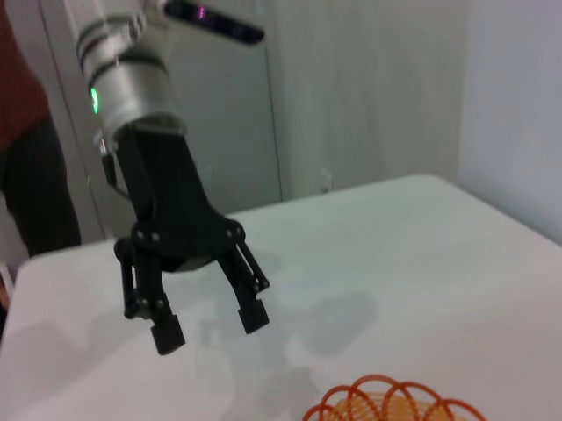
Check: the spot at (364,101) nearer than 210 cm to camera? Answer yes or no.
yes

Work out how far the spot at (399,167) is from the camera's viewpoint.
around 109.3 cm

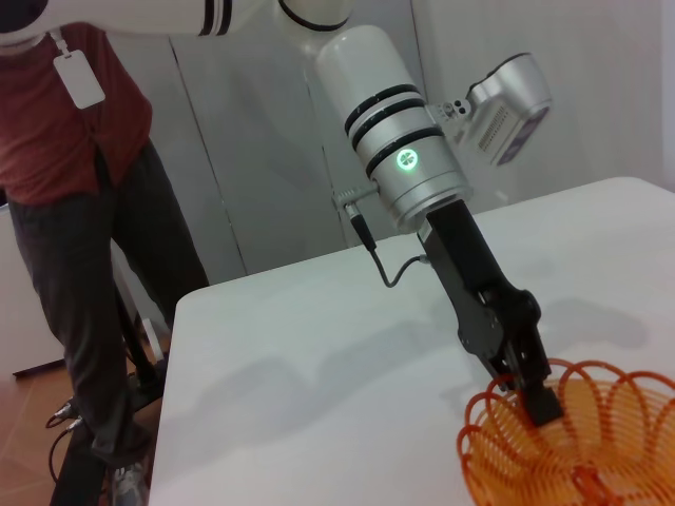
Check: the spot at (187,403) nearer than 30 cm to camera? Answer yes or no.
no

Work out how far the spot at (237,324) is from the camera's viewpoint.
around 67.2 cm

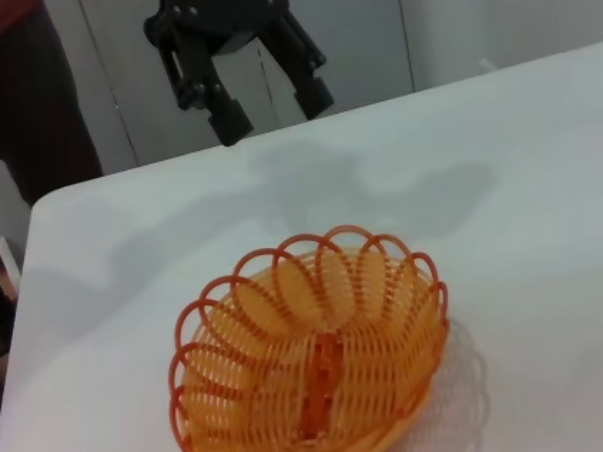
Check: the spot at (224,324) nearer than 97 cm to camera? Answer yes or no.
yes

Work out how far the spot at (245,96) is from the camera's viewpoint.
around 214.1 cm

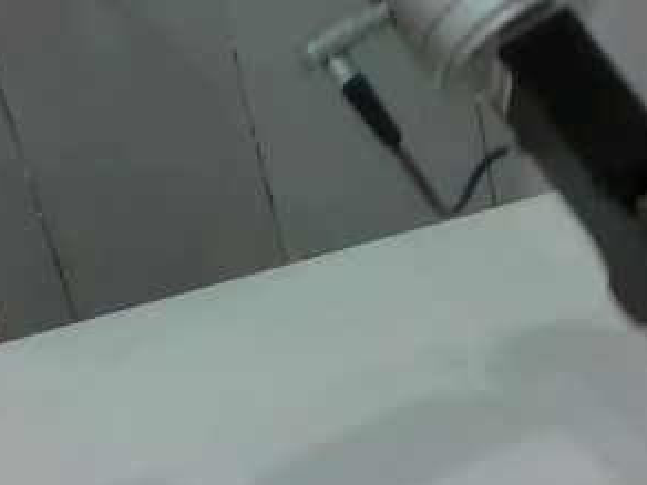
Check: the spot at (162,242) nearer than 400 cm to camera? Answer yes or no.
yes

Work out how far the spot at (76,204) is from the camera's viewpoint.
around 207.0 cm

